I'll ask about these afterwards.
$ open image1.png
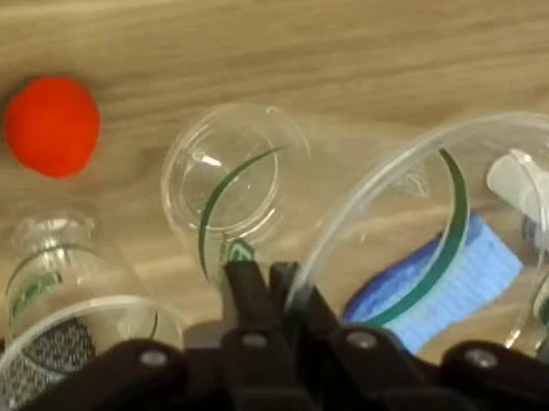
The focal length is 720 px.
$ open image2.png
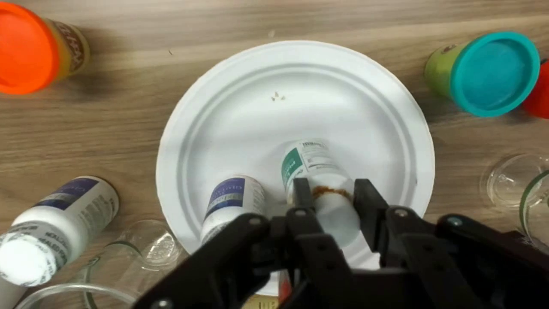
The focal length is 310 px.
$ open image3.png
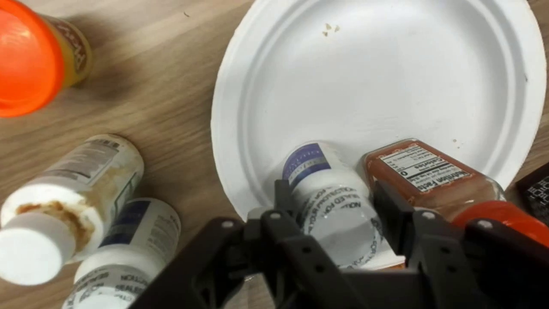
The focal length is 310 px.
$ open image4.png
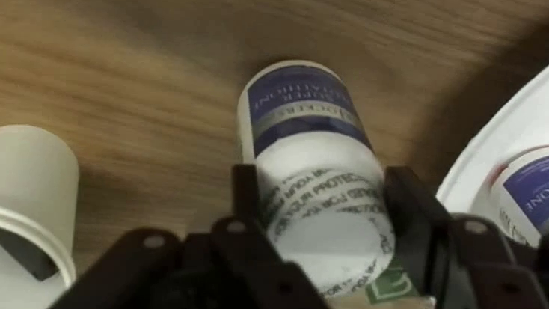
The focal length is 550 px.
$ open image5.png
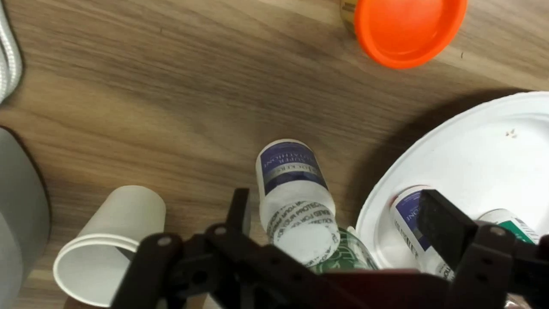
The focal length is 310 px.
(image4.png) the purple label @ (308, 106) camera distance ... 19 cm.
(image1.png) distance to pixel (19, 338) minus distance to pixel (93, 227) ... -9 cm.
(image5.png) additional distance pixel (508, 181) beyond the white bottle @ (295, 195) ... 10 cm.
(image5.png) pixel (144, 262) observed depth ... 10 cm.
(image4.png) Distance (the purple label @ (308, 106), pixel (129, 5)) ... 8 cm.
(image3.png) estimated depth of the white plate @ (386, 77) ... 21 cm.
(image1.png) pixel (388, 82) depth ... 42 cm.
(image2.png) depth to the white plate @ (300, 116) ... 25 cm.
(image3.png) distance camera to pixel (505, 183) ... 23 cm.
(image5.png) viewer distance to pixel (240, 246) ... 10 cm.
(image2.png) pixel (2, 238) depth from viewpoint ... 19 cm.
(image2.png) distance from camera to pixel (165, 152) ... 24 cm.
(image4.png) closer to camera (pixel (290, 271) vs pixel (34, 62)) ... Pixel (290, 271).
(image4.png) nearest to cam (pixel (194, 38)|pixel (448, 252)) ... Pixel (448, 252).
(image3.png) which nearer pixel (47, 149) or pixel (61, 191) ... Pixel (61, 191).
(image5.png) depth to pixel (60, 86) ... 20 cm.
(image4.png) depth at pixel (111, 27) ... 20 cm.
